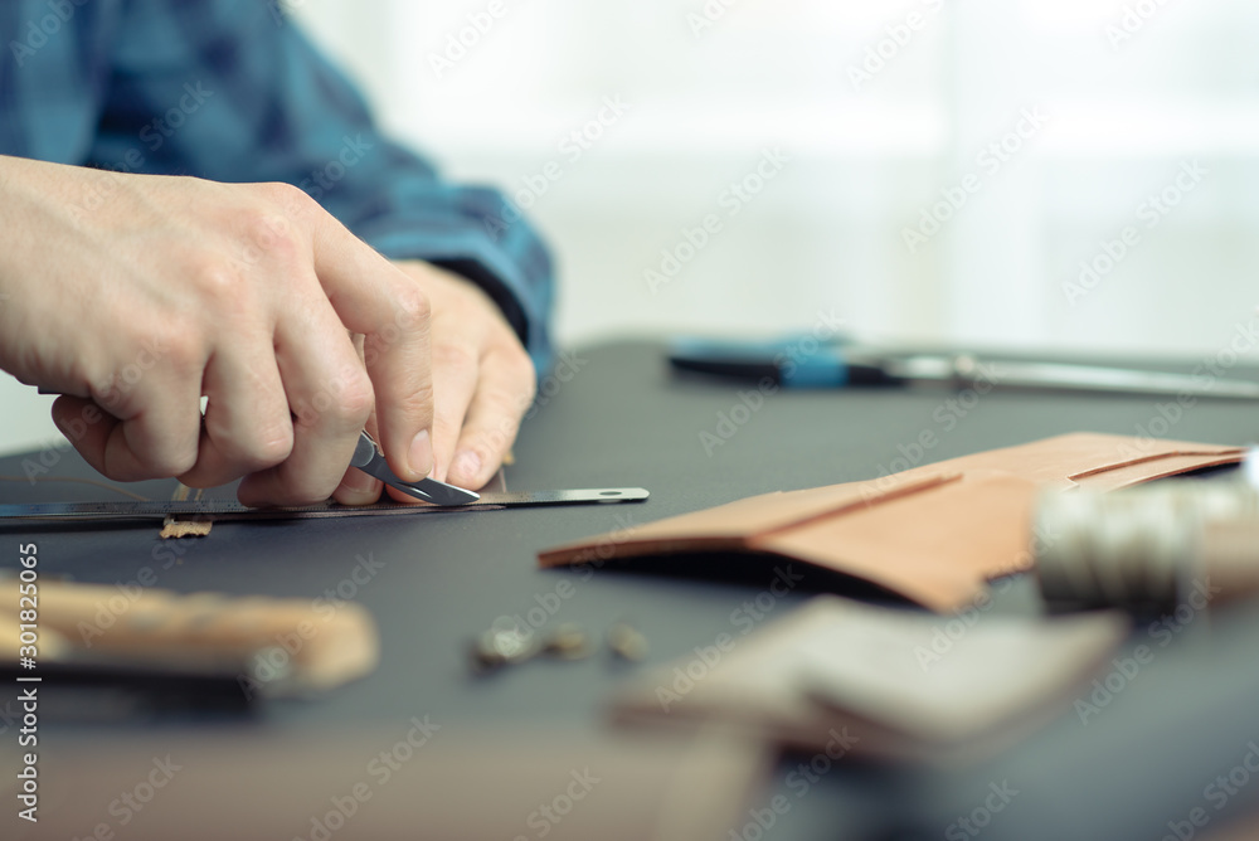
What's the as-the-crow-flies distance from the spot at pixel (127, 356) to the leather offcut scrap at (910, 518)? 22.6 centimeters
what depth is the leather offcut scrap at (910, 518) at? 43.6 centimeters
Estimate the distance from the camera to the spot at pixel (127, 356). 46.9 centimeters
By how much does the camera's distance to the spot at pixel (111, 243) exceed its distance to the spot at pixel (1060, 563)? 7.9 centimeters
